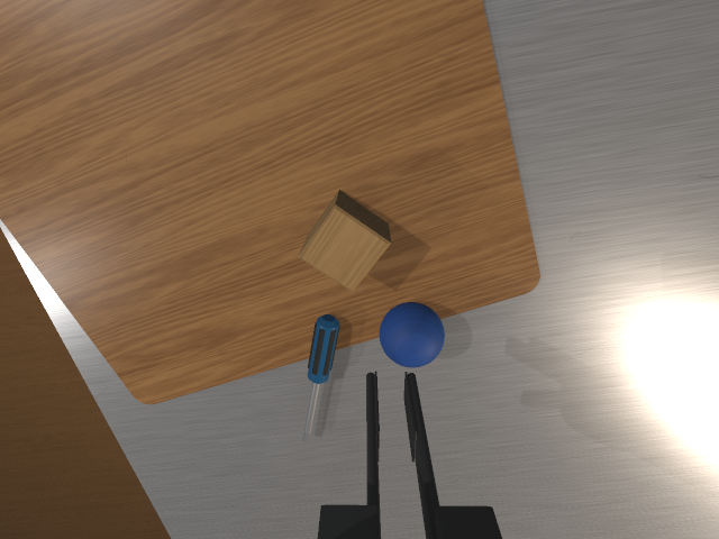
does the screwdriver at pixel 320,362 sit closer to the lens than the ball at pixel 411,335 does no
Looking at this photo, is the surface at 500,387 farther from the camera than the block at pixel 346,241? yes
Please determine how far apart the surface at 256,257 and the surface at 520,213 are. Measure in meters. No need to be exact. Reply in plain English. The distance separating the surface at 256,257 and the surface at 520,213 is roughly 0.16 meters.
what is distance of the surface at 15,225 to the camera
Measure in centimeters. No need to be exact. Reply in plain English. In this image, the depth of the surface at 15,225 is roughly 25 centimeters.
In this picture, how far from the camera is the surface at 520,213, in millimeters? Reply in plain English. The surface at 520,213 lies at roughly 238 millimeters from the camera.
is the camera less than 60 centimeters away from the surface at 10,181 yes
